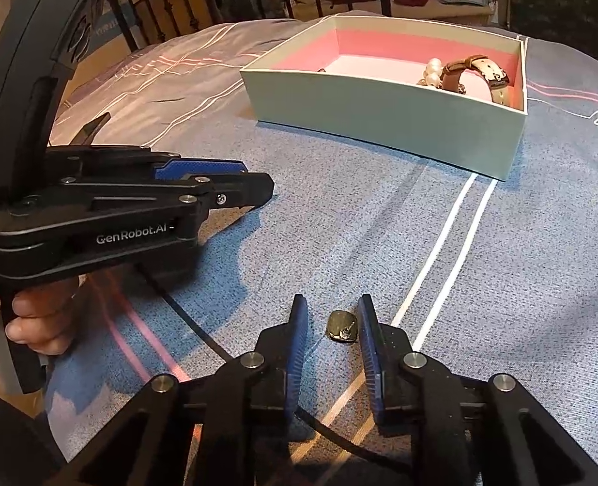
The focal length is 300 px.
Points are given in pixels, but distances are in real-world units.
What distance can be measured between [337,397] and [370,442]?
2.2cm

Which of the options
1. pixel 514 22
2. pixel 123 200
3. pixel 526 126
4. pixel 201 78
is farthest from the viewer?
pixel 514 22

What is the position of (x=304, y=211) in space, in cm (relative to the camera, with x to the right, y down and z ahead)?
(0.3, -1.7, 16.4)

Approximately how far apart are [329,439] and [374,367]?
0.036 meters

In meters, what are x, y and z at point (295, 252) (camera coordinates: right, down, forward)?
(-0.002, 0.005, 0.149)

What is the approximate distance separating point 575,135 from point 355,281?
0.207 meters

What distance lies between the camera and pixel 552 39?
1.194 m

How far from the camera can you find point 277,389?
70 mm

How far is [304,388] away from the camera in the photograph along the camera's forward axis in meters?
0.104

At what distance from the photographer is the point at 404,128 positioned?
0.163 meters

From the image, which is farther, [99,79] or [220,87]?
[99,79]

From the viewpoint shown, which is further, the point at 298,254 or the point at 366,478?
the point at 298,254

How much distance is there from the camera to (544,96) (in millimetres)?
177

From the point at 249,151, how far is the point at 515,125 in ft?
0.583

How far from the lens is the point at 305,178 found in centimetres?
18.1

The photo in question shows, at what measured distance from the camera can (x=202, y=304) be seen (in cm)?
14.0

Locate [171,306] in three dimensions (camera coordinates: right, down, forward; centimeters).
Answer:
(-6.5, 3.2, 13.9)

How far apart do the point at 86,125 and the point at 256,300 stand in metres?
0.546

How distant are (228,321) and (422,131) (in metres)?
0.148

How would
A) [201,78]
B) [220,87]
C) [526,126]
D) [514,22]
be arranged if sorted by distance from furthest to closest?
1. [514,22]
2. [201,78]
3. [220,87]
4. [526,126]

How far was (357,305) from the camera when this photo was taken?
0.410ft

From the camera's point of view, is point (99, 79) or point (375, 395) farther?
point (99, 79)

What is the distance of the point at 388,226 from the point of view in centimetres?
14.6
